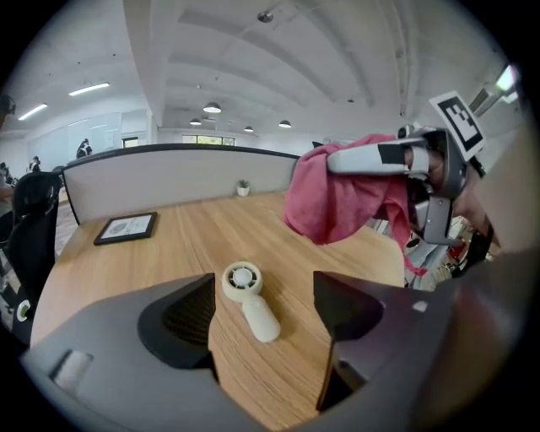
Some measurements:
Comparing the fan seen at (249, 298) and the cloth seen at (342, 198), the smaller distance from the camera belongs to the cloth.
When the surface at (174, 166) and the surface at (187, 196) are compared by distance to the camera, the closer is the surface at (174, 166).
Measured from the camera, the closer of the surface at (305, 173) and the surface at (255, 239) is the surface at (305, 173).
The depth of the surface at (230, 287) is 19.4 cm.
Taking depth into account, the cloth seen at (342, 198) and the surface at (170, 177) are 61.3 cm apart.
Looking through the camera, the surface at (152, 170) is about 39.8 cm away.
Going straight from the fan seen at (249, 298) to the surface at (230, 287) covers 3.6 cm.
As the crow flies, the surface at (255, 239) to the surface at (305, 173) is 28.9 cm.
